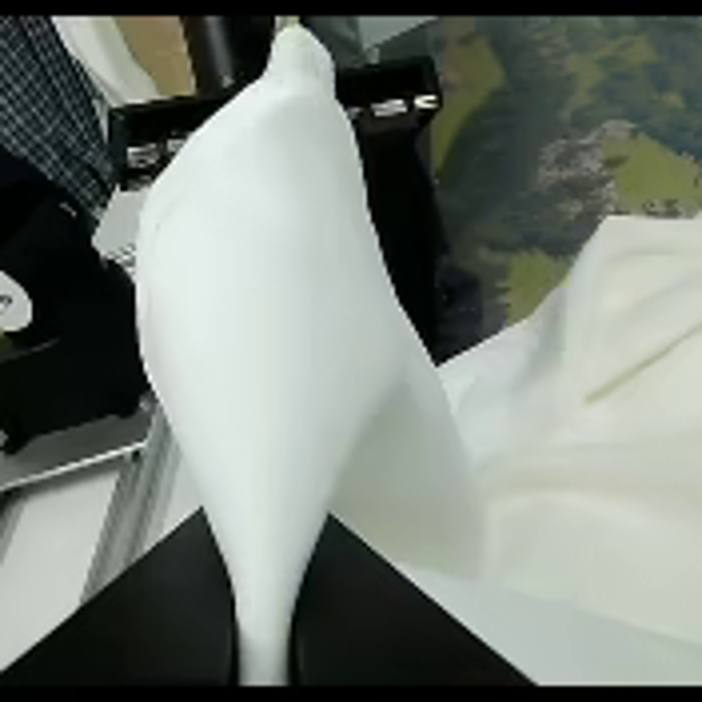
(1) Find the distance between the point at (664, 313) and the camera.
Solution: 50.3 centimetres
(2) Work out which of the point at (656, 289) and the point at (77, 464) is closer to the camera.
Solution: The point at (656, 289)
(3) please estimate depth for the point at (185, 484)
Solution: 59.5 centimetres
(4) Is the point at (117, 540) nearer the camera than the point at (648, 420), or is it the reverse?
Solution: The point at (648, 420)
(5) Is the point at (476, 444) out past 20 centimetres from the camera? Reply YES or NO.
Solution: YES
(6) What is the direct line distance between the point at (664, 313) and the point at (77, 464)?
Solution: 40.8 centimetres
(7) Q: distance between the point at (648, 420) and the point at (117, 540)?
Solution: 32.9 centimetres
